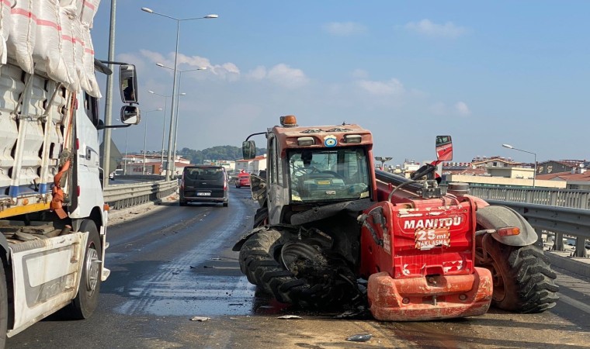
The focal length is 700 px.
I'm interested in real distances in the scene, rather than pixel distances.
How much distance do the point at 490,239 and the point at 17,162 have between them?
15.6 feet

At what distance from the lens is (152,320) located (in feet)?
22.5

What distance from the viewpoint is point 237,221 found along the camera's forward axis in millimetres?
23297

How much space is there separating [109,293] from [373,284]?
344 centimetres

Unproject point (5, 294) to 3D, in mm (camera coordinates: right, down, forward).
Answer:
(-1916, 792, 4656)

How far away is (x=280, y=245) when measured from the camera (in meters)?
8.08

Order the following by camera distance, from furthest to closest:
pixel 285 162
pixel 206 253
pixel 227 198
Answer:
pixel 227 198, pixel 206 253, pixel 285 162

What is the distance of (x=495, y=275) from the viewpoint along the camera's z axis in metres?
7.59

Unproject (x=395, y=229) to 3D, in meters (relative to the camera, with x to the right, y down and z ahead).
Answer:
(0.95, 0.52, 6.65)

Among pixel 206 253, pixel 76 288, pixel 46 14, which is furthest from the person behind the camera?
pixel 206 253

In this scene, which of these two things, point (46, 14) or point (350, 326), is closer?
point (46, 14)

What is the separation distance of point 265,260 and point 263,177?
393cm

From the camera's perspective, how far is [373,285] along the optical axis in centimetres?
668

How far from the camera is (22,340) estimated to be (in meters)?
5.95

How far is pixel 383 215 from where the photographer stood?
6828mm

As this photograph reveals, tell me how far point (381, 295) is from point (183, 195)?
26943 millimetres

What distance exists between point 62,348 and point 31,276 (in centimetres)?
86

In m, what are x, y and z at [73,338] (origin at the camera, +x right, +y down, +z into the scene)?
(-1.92, 1.42, 6.10)

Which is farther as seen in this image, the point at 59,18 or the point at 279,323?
the point at 279,323

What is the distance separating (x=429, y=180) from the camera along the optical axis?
7.50 m

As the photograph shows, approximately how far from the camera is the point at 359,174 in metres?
8.70

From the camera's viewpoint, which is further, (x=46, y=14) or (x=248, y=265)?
(x=248, y=265)

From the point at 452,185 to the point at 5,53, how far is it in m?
5.05
